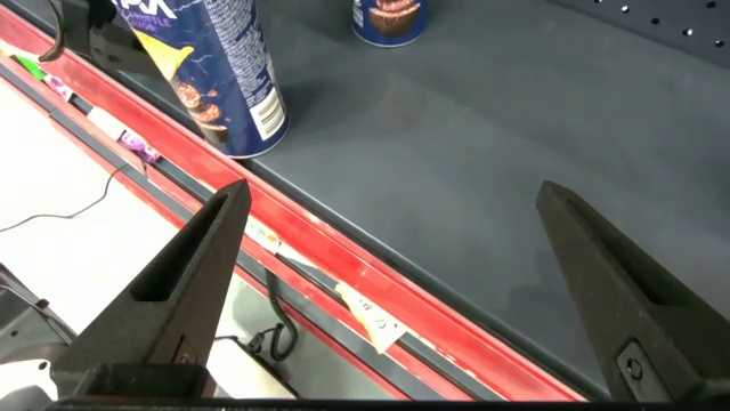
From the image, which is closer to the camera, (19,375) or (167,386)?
(167,386)

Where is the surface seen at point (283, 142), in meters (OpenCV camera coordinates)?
(-0.058, -0.047, 0.275)

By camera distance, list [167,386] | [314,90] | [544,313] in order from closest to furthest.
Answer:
1. [167,386]
2. [544,313]
3. [314,90]

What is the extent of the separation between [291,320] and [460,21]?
0.912m

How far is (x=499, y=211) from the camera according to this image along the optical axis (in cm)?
24.5

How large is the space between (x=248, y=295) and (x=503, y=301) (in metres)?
0.999

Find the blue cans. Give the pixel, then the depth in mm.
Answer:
(228,69), 196 mm

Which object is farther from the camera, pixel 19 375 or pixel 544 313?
pixel 19 375

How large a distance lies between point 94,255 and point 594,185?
149.2 centimetres

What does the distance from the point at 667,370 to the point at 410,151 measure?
0.215m

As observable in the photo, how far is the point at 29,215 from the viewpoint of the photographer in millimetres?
1345

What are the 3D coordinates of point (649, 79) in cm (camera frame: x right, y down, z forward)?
(22.9, -10.1, 29.7)

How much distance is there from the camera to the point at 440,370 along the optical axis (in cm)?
58.3

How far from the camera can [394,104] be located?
11.41 inches

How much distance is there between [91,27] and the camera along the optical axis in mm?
276

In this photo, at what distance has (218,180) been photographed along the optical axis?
11.31 inches

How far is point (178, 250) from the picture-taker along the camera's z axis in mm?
88

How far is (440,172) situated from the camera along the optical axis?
0.260 metres
